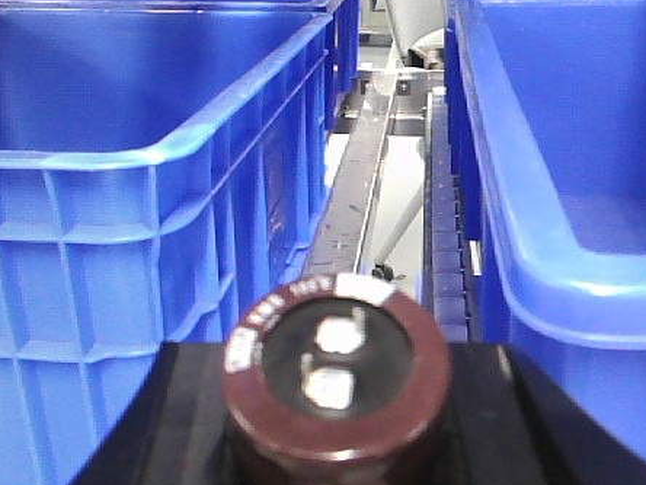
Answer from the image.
**Depth estimate for the spot at column 467, row 389, please.**
about 10.0 centimeters

**Could you estimate how far the spot at column 342, row 206 is from the camera?**
about 58.4 centimeters

**how far away is the spot at column 92, row 267 from the camera in this shot**
about 25.9 centimeters

**what is distance between the spot at column 632, row 393 and the spot at column 342, row 206**
about 40.5 centimeters

**Estimate the distance between the camera and the spot at column 525, row 478.**
about 8.4 centimeters

**Not the pixel distance, the real one: how far is the spot at column 453, row 364 from the spot at column 92, row 267?**
about 18.4 centimeters

**What's the range from the camera to the spot at column 632, row 393?**
about 19.0 centimeters

